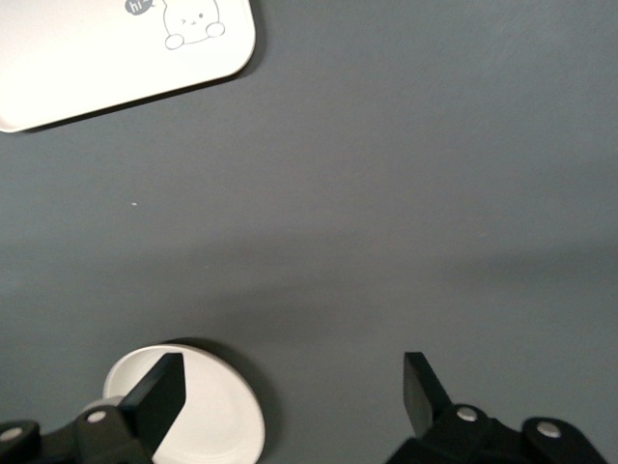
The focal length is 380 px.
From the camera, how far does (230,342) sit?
1.403 ft

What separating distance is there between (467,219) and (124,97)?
0.349m

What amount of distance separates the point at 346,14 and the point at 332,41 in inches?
0.89

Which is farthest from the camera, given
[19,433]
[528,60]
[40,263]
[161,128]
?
[40,263]

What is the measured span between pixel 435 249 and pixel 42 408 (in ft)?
1.838

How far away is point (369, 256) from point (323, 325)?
9.2 centimetres

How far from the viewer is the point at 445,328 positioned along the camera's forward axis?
14.95 inches

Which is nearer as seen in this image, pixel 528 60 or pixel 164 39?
pixel 528 60

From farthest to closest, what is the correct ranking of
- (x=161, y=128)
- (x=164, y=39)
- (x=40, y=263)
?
(x=40, y=263)
(x=161, y=128)
(x=164, y=39)

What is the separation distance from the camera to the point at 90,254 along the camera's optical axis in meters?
0.425

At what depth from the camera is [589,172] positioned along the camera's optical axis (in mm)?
317

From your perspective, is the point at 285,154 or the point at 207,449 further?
the point at 207,449

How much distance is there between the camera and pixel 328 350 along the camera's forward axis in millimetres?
410

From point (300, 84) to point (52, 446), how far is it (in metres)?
0.308

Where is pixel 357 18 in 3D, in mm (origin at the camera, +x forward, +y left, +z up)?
(312, -39, 181)

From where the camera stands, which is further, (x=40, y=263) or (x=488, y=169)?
(x=40, y=263)

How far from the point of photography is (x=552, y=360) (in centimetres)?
37.1

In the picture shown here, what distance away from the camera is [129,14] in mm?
338

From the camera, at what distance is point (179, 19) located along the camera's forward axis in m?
0.333

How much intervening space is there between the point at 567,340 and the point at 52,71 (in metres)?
0.571

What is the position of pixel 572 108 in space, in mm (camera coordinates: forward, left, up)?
(305, -215, 103)

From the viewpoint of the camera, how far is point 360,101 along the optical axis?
0.331 metres

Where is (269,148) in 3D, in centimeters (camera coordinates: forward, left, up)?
(35.6, 4.0, 8.1)
